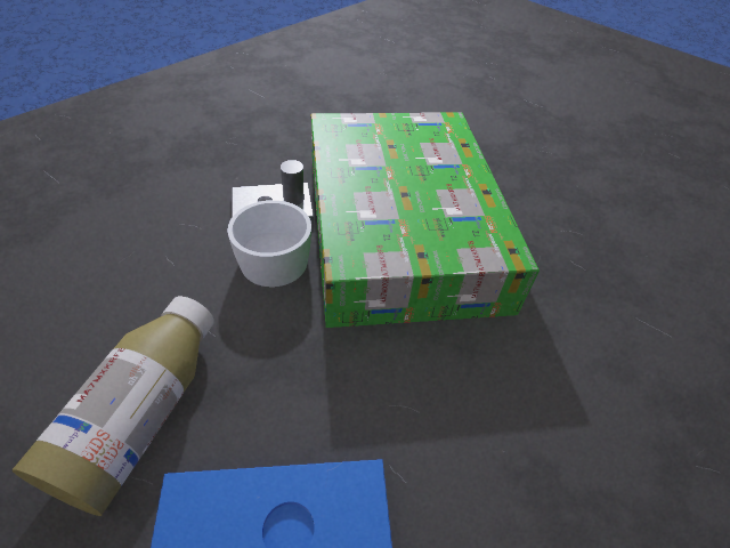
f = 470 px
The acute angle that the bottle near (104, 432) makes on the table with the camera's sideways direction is 71 degrees.
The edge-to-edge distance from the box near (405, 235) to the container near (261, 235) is 0.6 cm.
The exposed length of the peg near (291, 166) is 3.4 cm.
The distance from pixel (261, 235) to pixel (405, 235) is 12.3 cm.
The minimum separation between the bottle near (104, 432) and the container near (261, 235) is 5.0 cm.
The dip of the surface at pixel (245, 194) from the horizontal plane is 0 degrees.
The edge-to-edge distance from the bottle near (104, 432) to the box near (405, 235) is 7.3 cm.
